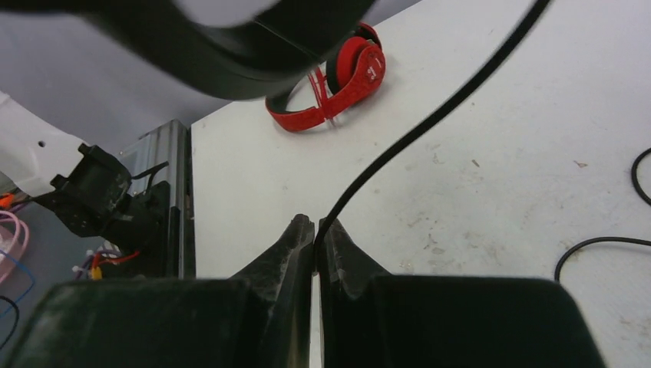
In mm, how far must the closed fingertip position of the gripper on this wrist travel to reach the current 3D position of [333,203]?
246

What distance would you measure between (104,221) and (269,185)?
20.2 cm

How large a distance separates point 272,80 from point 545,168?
0.34 metres

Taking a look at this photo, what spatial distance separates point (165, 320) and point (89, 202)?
0.41 metres

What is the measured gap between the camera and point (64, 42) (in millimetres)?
538

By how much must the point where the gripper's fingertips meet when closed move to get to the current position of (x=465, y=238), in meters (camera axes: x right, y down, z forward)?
(0.136, 0.033, 0.161)

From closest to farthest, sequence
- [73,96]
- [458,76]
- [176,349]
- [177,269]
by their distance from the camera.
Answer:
[176,349]
[177,269]
[458,76]
[73,96]

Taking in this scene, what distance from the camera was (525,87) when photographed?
0.40 meters

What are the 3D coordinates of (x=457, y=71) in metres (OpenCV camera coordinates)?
(0.187, -0.156, 0.462)

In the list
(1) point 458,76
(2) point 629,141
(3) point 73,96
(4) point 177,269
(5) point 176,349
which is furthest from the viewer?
(3) point 73,96

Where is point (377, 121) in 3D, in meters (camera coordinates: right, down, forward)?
(0.075, -0.085, 0.458)

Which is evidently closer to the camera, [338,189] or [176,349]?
[176,349]

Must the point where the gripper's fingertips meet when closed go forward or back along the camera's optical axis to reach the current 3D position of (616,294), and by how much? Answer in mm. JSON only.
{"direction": "forward", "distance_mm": 93}

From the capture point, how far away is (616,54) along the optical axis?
37.9 cm

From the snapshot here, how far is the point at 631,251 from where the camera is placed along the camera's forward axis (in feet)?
0.84

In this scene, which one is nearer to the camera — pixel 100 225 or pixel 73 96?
pixel 100 225

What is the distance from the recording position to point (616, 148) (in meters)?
0.31

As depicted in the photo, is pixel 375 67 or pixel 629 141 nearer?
pixel 629 141

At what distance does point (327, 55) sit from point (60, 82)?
675 millimetres

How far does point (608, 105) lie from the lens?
1.123 ft

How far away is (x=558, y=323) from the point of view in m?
0.03

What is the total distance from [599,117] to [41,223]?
0.86m

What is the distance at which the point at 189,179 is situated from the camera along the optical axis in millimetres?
553

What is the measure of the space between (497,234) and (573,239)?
5.8 cm

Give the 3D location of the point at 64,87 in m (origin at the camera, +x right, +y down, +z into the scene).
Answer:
(-0.456, -0.170, 0.581)

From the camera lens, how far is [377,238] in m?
0.34

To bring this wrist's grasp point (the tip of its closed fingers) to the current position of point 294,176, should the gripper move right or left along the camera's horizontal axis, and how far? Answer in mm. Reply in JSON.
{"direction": "left", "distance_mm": 36}
